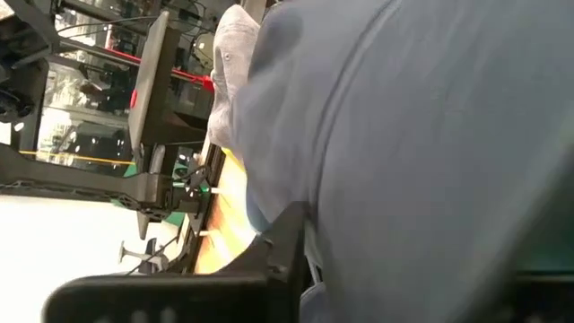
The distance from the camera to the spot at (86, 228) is 314.4 cm.
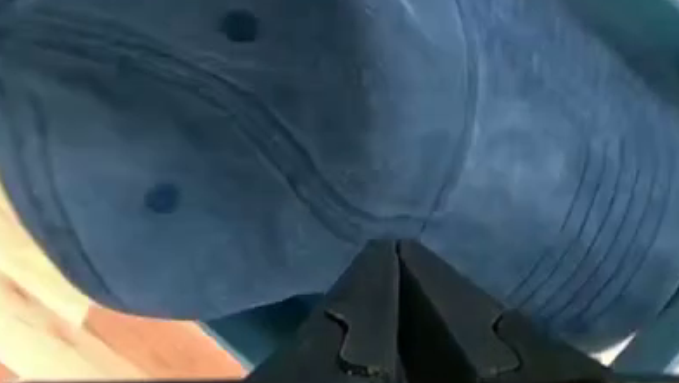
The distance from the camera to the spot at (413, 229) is 13.4 cm.
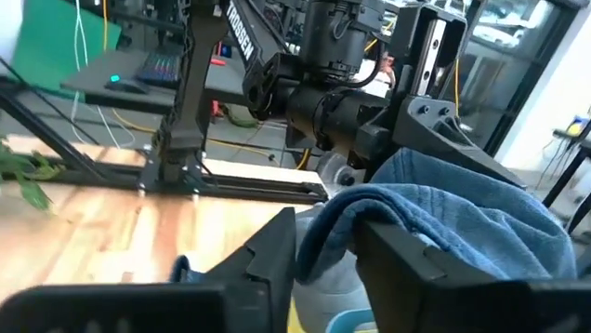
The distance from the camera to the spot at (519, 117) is 429.5 cm.
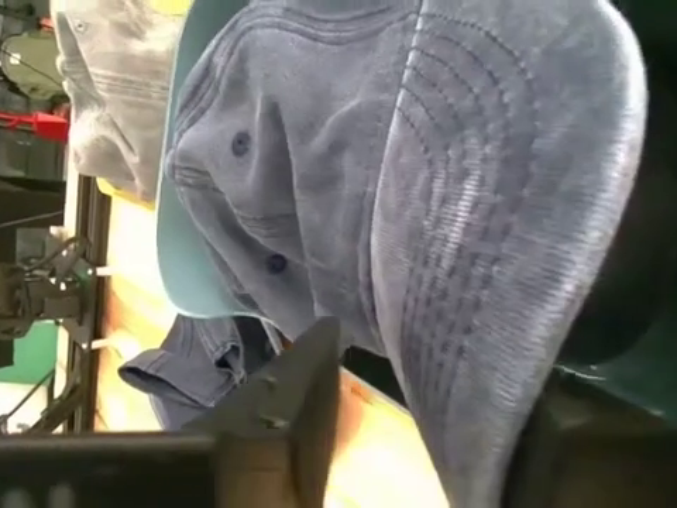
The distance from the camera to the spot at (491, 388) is 7.7 cm.
